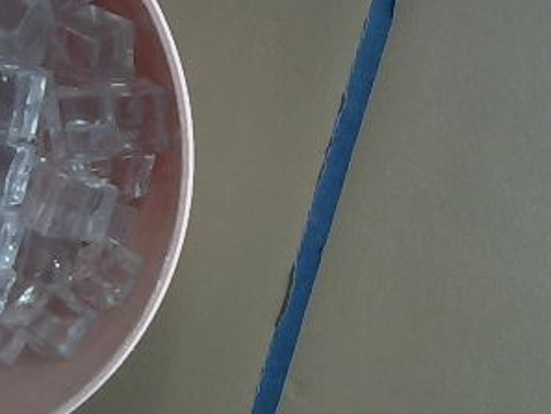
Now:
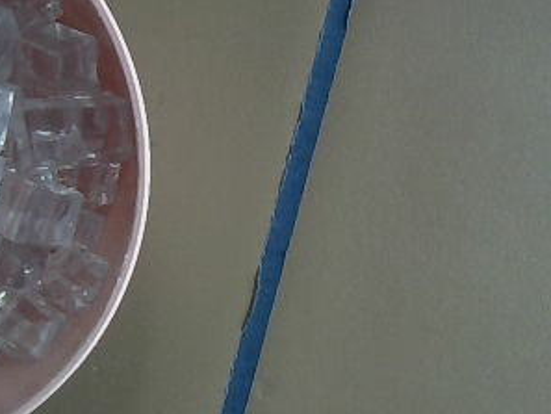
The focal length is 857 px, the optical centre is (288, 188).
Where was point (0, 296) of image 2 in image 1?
[29, 290]
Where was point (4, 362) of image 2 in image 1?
[31, 359]
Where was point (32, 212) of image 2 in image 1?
[64, 205]
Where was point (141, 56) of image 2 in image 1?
[177, 40]
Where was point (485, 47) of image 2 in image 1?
[538, 39]
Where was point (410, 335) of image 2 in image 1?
[450, 337]
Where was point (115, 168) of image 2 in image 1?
[150, 159]
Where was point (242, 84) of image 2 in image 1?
[281, 72]
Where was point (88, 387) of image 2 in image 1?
[114, 382]
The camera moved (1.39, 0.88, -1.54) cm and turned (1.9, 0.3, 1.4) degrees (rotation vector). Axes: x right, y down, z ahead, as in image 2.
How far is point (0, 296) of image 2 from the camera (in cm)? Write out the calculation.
In image 1: (29, 290)
Lens distortion: small
Without the rotation = (29, 290) rotated by (-1.9, -0.3, -1.4) degrees = (26, 326)
Disparity in y = 326 - 296 = 30 px
Pixels from centre = 326 - 188 = 138 px
Depth = (focal length · move down - pixels from centre · move ahead) / disparity = (857 · 0.88 - 138 · (-1.54)) / 30 = (754.16 - (-212.52)) / 30 = 966.68 / 30 = 32.2 cm
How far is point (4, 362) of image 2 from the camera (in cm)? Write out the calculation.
In image 1: (31, 359)
Lens distortion: small
Without the rotation = (31, 359) rotated by (-1.9, -0.3, -1.4) degrees = (29, 395)
Disparity in y = 395 - 362 = 33 px
Pixels from centre = 395 - 188 = 207 px
Depth = (focal length · move down - pixels from centre · move ahead) / disparity = (857 · 0.88 - 207 · (-1.54)) / 33 = (754.16 - (-318.78)) / 33 = 1072.94 / 33 = 32.5 cm
